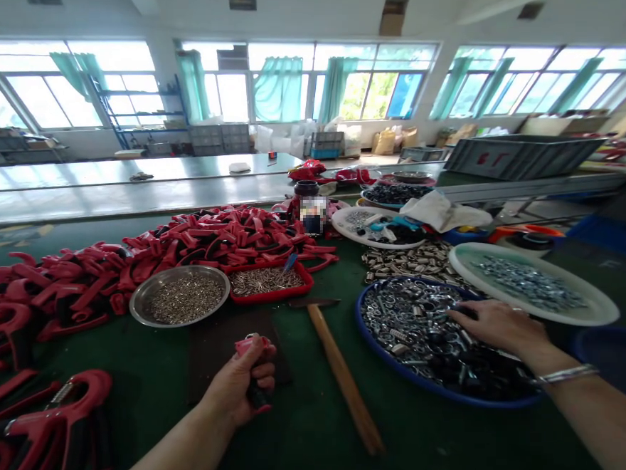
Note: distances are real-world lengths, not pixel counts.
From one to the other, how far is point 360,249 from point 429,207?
260mm

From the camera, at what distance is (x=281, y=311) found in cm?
42.8

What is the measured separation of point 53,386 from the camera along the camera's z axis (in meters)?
0.222

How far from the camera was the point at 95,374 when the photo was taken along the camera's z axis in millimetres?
236

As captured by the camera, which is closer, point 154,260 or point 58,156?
point 154,260

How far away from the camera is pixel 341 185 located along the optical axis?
1.235 meters

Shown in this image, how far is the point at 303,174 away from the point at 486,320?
1.167m

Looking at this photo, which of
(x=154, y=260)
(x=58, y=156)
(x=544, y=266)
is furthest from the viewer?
(x=58, y=156)

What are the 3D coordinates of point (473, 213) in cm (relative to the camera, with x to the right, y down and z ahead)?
(45.5, -7.7, 77.9)

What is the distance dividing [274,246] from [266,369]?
1.191 ft

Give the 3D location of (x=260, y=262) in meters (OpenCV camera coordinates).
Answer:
(-0.126, 0.086, 0.510)

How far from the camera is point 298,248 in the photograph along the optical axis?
0.625m

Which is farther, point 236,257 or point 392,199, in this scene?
point 392,199

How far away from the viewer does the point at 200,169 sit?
537.2 cm

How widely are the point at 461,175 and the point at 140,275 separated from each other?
1982mm

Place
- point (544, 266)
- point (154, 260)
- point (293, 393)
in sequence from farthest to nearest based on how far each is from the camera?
point (544, 266), point (154, 260), point (293, 393)

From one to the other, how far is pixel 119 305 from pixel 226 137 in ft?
18.043

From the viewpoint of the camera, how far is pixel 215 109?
4.416m

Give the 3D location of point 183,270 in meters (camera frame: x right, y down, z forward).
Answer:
(-0.273, 0.100, 0.417)

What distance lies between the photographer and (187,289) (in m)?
0.426

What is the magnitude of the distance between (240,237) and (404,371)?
44.3 centimetres

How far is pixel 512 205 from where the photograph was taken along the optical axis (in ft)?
10.619
